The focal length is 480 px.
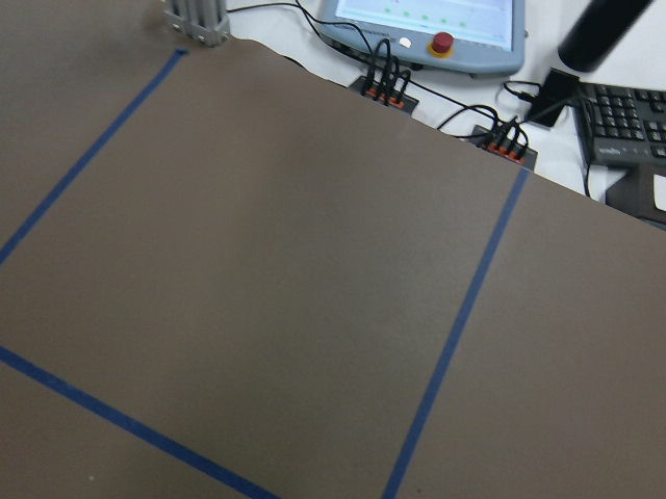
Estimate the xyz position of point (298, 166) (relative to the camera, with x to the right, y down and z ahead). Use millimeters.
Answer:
(-36, -83, 491)

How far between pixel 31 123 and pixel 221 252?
0.792 feet

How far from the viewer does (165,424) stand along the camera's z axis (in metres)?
0.38

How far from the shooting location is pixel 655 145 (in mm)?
661

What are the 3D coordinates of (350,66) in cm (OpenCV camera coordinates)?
(2.4, -25.9, 68.2)

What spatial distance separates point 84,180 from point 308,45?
1.256 feet

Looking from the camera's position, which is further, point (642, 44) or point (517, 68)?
point (642, 44)

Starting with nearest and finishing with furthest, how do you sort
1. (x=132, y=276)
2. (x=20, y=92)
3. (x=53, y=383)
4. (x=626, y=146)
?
1. (x=53, y=383)
2. (x=132, y=276)
3. (x=20, y=92)
4. (x=626, y=146)

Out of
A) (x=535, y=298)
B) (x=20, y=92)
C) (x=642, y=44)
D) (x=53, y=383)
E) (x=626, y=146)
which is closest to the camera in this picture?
(x=53, y=383)

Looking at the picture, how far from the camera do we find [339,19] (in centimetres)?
68.7

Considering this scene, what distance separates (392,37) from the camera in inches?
26.59

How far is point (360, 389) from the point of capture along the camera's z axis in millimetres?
410

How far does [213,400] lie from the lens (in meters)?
0.40

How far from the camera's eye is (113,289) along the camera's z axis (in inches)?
16.67

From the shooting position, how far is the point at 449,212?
1.598 feet

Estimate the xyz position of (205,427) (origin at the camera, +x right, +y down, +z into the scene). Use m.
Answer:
(-0.103, 0.145, 0.386)

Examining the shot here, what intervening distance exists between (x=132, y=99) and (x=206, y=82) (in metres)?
0.08

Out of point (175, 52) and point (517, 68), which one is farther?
point (517, 68)

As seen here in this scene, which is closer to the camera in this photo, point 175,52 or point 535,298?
point 535,298

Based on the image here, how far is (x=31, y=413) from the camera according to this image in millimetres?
378

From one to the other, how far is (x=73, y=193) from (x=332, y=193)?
24.8 cm

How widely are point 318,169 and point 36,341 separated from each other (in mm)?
296

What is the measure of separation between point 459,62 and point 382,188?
0.29 m
